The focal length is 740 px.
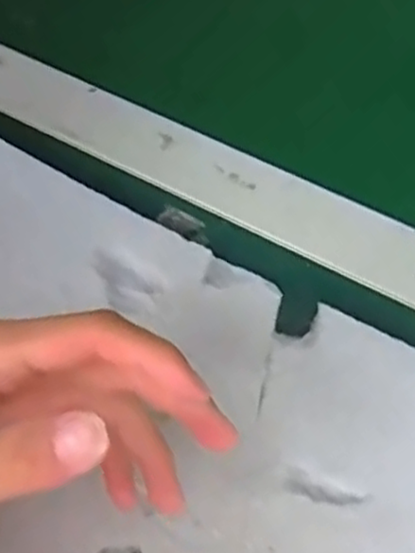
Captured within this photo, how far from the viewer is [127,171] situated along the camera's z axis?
0.386 metres

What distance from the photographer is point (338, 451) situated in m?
0.300

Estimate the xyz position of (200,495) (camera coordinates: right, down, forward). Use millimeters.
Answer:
(-2, 85, 294)

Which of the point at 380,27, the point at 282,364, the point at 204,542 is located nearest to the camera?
the point at 204,542

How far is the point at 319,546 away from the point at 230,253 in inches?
5.40

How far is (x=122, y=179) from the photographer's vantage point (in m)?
0.380

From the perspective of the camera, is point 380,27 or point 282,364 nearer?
point 282,364

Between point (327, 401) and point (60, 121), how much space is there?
0.216 meters

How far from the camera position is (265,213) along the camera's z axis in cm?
37.4

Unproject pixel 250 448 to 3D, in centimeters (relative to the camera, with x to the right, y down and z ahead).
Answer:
(1.8, 6.9, 30.1)

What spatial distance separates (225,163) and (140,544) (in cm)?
19.1

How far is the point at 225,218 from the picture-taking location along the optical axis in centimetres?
37.3

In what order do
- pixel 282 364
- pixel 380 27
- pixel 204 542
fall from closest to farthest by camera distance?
pixel 204 542
pixel 282 364
pixel 380 27

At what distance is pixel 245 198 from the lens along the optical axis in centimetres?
37.9

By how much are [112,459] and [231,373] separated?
66 millimetres

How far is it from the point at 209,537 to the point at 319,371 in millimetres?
81

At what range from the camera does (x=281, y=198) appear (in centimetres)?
37.5

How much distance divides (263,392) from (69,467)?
0.403 feet

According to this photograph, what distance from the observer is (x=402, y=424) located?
0.996ft

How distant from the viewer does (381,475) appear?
29.5 cm

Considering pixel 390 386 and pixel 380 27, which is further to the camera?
pixel 380 27

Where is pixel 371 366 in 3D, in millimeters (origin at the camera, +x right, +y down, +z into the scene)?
(71, 39, 317)
